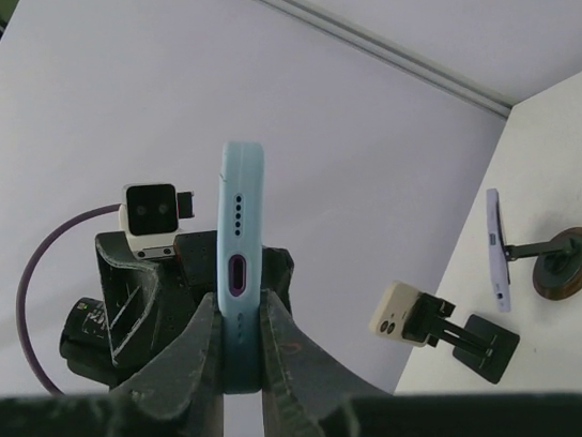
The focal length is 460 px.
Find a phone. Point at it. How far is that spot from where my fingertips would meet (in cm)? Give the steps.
Where the fingertips would meet: pixel (244, 296), depth: about 14.9 cm
Phone: pixel (243, 153), depth: about 12.2 cm
Ahead = object depth - fingertip depth = 12.2 - 14.9 = -2.7 cm
Right of the fingertips: about 0.0 cm
Down from the fingertips: about -4.1 cm
Distance = sqrt(ahead^2 + right^2 + down^2) = sqrt((-2.7)^2 + 0.0^2 + (-4.1)^2) = 4.9 cm
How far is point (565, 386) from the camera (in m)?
0.475
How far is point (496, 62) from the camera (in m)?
0.769
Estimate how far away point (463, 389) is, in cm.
63.2
